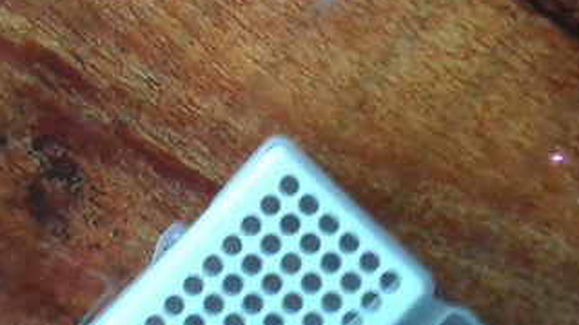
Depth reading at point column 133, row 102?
36.3 cm

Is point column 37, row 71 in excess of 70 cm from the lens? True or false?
false

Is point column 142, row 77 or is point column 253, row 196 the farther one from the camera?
point column 142, row 77

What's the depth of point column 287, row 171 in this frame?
31.2 cm

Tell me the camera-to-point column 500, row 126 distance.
38.0 cm

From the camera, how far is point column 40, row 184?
35.7 cm

